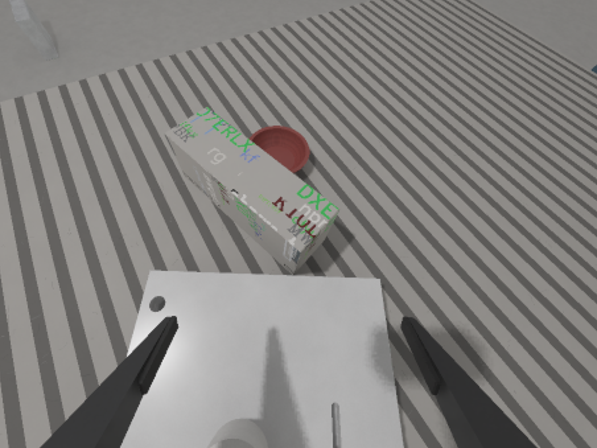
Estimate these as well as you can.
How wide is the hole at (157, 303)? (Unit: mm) 11
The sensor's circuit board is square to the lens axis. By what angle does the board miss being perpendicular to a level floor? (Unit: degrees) 65
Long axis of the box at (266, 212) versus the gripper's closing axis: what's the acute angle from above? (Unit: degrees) 42
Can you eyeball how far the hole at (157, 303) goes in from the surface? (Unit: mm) 18
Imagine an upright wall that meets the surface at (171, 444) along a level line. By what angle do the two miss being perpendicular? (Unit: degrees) 0
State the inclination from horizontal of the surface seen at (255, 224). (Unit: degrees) 90
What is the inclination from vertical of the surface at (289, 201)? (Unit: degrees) 90
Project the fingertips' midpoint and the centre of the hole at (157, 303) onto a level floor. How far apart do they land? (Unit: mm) 91
